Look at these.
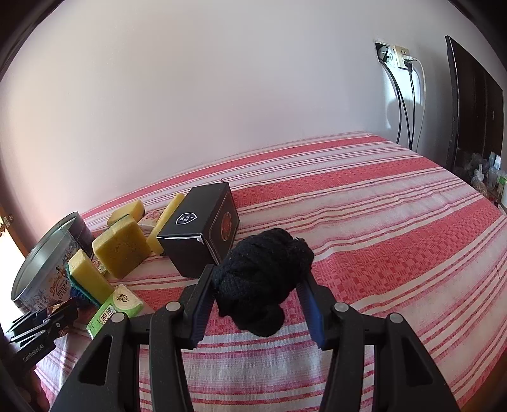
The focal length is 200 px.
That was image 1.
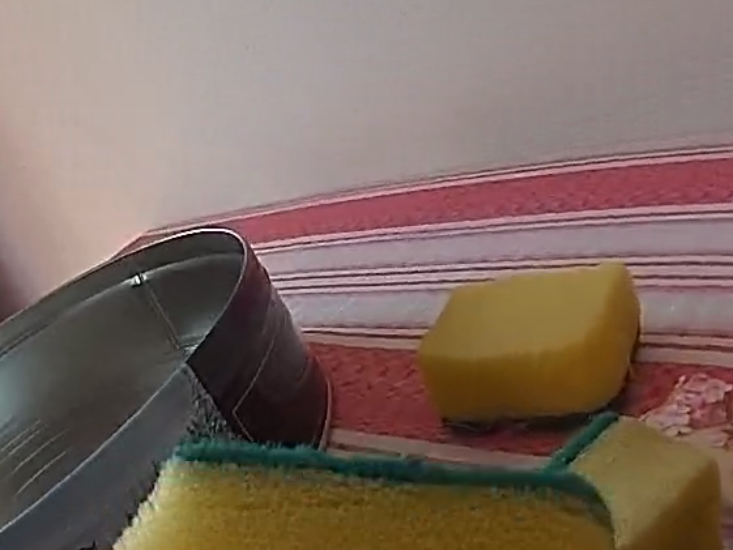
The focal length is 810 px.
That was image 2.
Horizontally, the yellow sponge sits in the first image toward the left.
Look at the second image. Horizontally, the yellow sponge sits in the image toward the right.
